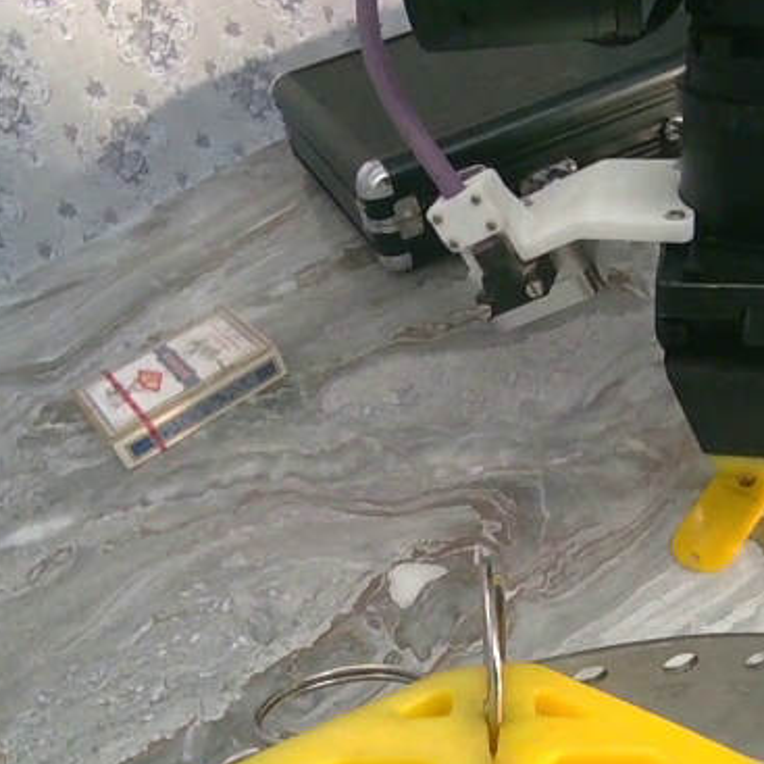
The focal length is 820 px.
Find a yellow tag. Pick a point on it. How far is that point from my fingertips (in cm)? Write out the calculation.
Where the fingertips would meet: pixel (488, 714), depth ≈ 9.3 cm
Yellow tag: pixel (727, 511), depth ≈ 27.4 cm
Forward = object depth − fingertip depth = 27.4 − 9.3 = 18.1 cm
Right of the fingertips ≈ 8.3 cm
Down from the fingertips ≈ 0.0 cm
Straight-line distance = √(forward² + right² + down²) = √(18.1² + 8.3² + 0.0²) = 19.9 cm
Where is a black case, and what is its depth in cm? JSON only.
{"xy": [533, 113], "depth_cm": 43.5}
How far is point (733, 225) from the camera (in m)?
0.223
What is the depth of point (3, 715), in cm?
28.9
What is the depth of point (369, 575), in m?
0.306
